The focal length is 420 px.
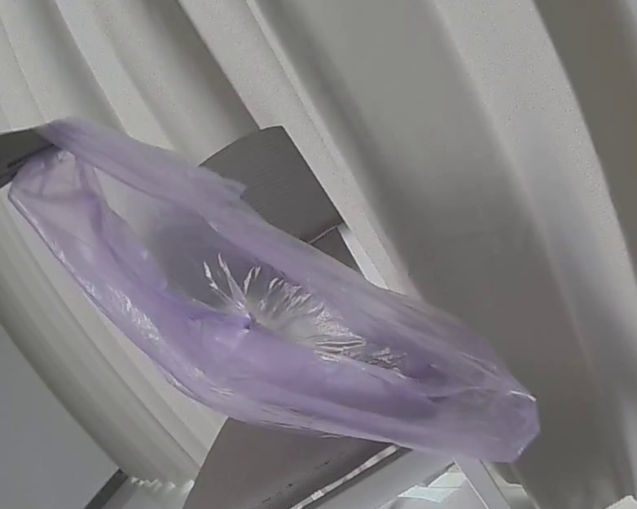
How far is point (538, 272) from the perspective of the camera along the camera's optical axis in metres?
0.446

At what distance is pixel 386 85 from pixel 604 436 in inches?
21.12

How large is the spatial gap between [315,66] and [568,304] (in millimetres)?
382

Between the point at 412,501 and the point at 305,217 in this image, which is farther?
the point at 412,501

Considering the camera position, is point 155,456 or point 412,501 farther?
point 155,456

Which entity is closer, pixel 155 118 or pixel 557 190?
pixel 557 190

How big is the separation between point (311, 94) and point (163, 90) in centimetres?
43.9

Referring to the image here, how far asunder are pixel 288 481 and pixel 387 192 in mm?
305

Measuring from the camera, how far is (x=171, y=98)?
2.533ft

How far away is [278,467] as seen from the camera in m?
0.417

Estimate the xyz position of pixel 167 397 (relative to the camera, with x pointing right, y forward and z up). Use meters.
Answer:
(-0.462, 1.238, -0.385)

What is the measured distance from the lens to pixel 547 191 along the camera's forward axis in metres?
0.388

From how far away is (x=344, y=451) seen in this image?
375 mm

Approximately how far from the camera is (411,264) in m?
0.453

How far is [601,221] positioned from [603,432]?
1.143 ft

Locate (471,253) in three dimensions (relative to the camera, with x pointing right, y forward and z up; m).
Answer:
(0.164, 0.452, 0.006)

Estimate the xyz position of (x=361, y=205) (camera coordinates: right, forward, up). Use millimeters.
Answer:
(43, 461, 52)

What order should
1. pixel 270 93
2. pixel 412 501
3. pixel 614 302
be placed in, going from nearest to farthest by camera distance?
pixel 614 302 < pixel 270 93 < pixel 412 501

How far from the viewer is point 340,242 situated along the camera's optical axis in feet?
2.520

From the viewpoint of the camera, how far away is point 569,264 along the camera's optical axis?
0.402m

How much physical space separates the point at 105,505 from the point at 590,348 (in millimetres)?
3171

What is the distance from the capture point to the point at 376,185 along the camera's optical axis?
44.8 centimetres

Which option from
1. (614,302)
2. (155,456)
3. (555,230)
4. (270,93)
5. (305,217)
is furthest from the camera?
(155,456)
